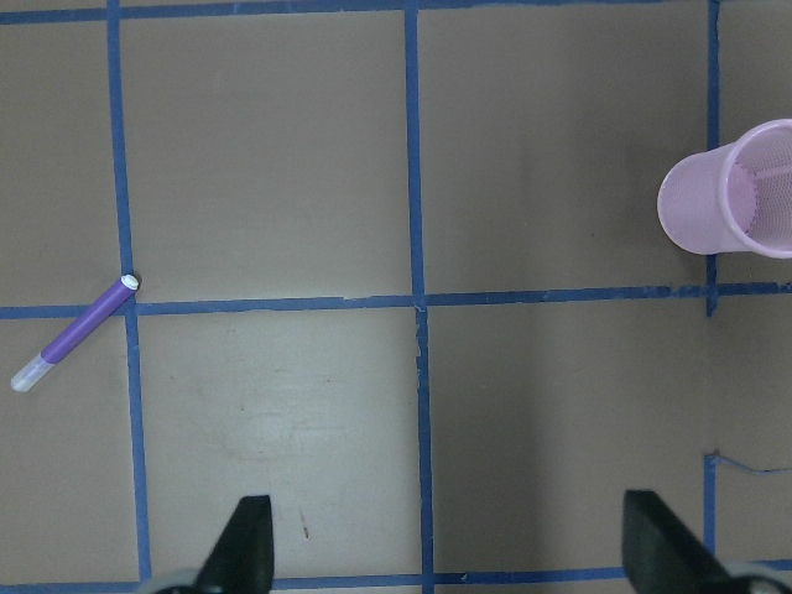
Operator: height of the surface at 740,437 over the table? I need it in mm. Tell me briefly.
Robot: The surface at 740,437 is 0 mm above the table.
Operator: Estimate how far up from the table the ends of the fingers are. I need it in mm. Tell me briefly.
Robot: The fingertips are 318 mm off the table.
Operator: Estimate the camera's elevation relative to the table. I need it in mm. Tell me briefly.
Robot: The camera is 474 mm above the table.
